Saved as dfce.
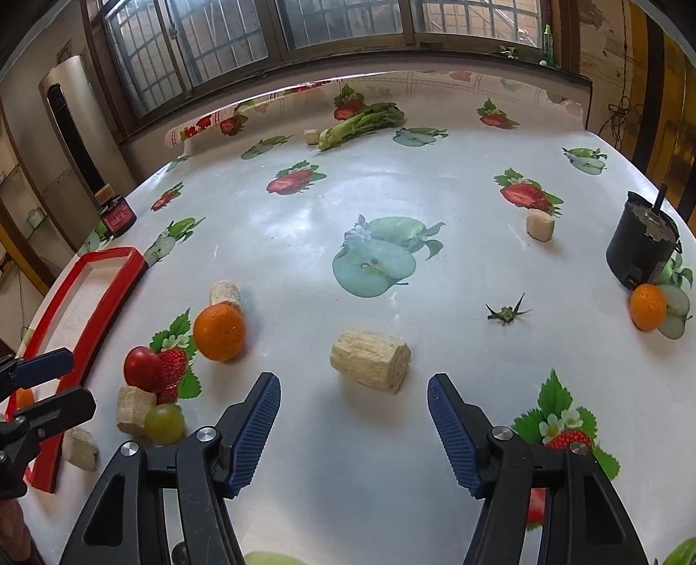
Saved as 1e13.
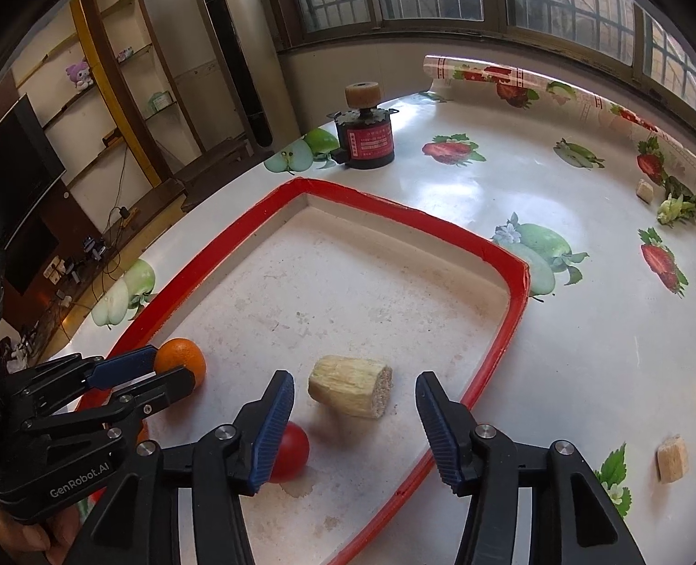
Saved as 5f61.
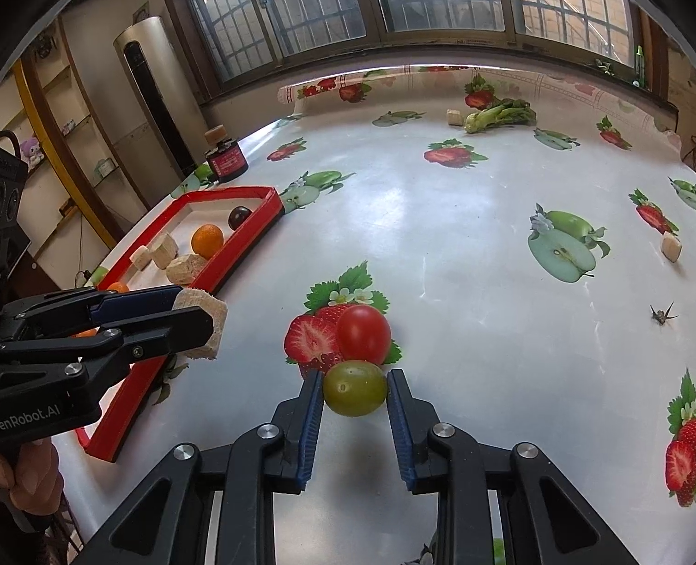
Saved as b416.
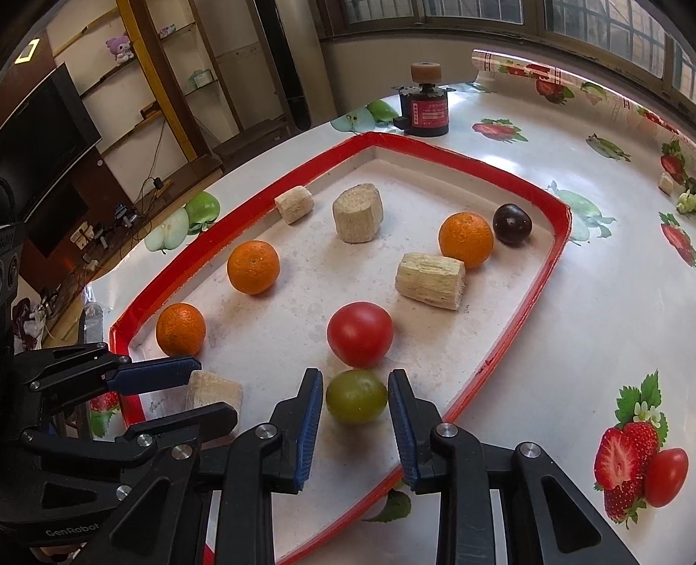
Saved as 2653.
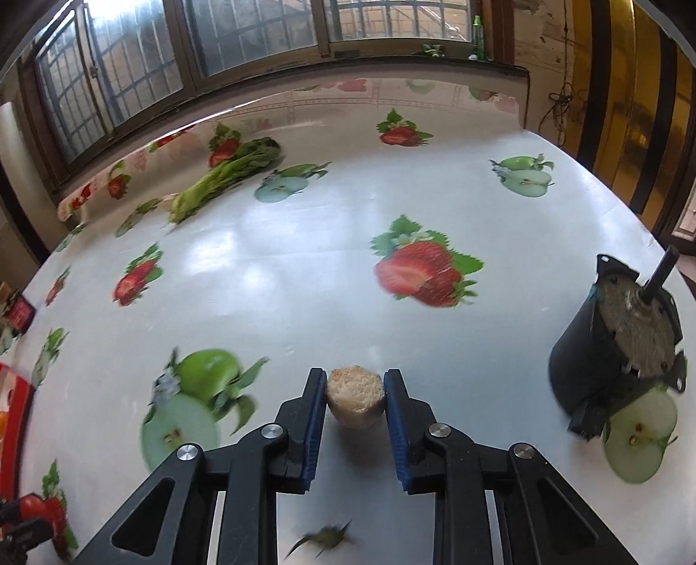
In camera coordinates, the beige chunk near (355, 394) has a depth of 0.105 m.
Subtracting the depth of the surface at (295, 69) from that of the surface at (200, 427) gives -0.718 m.
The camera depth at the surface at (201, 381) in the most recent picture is 0.145 m.
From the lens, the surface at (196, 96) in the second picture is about 1.438 m away.
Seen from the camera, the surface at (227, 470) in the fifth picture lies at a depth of 0.061 m.
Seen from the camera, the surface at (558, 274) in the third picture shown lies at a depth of 0.160 m.
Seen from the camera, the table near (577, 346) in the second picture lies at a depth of 0.131 m.
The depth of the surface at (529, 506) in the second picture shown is 0.086 m.
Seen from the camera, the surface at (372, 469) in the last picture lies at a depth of 0.105 m.
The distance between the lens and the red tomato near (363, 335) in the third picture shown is 0.139 m.
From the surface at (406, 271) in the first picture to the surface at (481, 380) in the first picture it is 0.092 m.
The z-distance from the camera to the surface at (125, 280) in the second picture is 0.229 m.
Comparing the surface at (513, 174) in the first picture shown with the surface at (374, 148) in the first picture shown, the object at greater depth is the surface at (374, 148) in the first picture shown.
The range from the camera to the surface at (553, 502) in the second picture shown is 0.041 m.
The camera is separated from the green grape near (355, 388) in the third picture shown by 0.111 m.
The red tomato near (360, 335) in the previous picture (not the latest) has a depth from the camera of 0.128 m.
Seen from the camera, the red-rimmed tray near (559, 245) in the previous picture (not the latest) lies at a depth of 0.138 m.
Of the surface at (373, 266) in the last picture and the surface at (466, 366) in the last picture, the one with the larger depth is the surface at (373, 266) in the last picture.
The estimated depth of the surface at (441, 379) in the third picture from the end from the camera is 0.139 m.
